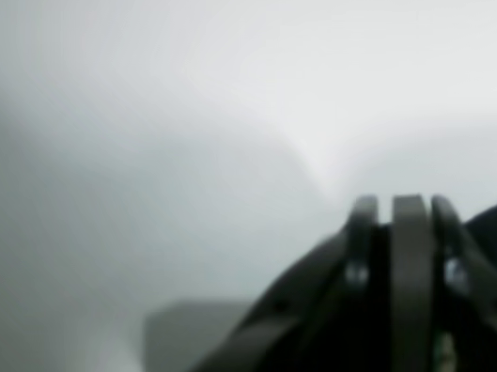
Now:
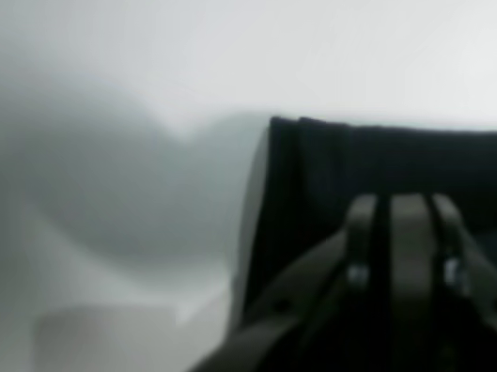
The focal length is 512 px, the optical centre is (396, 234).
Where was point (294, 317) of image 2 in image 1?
on the gripper
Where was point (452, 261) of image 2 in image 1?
on the gripper
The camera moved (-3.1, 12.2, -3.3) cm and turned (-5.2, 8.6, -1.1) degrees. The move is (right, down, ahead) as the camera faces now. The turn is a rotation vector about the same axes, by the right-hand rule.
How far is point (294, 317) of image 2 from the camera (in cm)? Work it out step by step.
In image 1: it moves with the camera, so can't triangulate
Depth by eye ~ 8.2 cm
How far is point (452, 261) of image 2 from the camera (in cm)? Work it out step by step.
In image 1: it moves with the camera, so can't triangulate
Depth by eye ~ 9.6 cm
